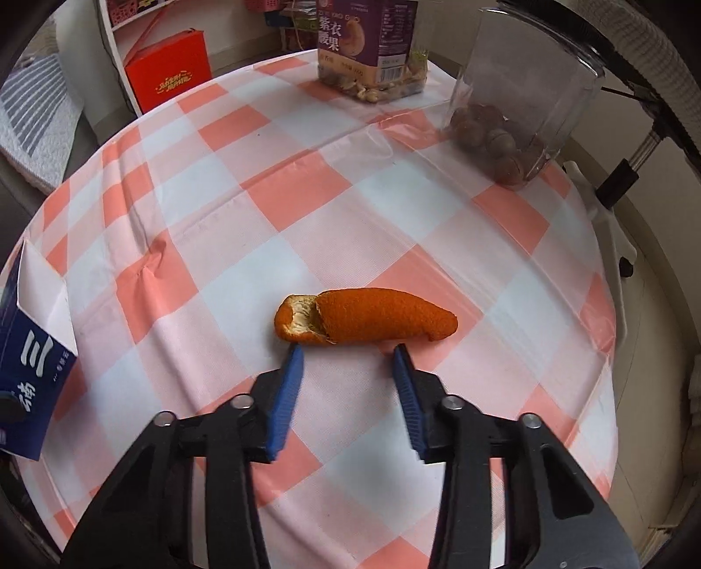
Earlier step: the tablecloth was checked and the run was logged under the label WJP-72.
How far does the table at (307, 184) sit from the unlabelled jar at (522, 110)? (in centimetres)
About 16.1 centimetres.

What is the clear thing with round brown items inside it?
It is a clear plastic container holding round brown items that look like nuts.

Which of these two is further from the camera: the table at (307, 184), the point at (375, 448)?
The table at (307, 184), by depth.

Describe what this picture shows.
A gripper with two blue-tipped fingers reaches toward an orange-brown, elongated object with a torn end on a table with a checkered cloth, with a carton, a purple package and a clear container around it.

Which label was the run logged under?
WJP-72

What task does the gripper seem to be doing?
Picking up the orange-brown object

